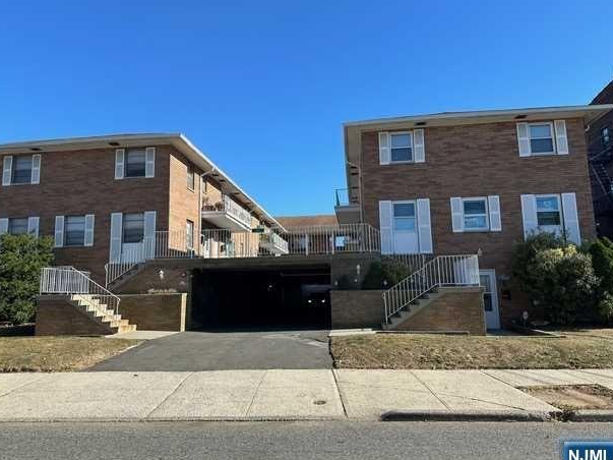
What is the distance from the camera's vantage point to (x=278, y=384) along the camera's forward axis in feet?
26.6

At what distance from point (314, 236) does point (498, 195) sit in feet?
24.0

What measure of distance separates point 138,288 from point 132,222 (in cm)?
373

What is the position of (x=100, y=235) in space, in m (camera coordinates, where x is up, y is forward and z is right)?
(-0.24, 20.51, -8.70)

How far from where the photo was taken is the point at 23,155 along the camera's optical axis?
71.1ft

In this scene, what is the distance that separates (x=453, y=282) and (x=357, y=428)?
36.1 ft

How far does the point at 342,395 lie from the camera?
735 centimetres

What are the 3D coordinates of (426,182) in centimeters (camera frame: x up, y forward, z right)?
(185, 1921, 469)

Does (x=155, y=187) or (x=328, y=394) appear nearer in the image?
(x=328, y=394)

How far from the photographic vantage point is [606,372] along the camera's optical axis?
29.4ft

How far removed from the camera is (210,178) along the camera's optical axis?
86.4ft

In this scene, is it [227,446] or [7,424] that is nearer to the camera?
[227,446]

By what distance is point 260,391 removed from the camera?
301 inches

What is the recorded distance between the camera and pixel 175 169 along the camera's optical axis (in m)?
21.0

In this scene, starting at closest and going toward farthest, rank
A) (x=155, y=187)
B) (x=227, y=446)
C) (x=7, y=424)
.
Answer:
(x=227, y=446)
(x=7, y=424)
(x=155, y=187)

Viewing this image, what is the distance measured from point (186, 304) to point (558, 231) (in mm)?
13884

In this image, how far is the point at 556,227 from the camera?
18.5 meters

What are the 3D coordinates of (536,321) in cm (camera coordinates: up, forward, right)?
(-316, 1717, 799)

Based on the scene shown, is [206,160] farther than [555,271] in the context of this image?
Yes

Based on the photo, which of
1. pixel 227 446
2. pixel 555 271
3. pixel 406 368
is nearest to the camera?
pixel 227 446

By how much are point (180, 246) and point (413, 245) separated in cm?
956

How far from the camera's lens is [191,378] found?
8706 mm

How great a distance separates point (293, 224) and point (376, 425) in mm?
40140
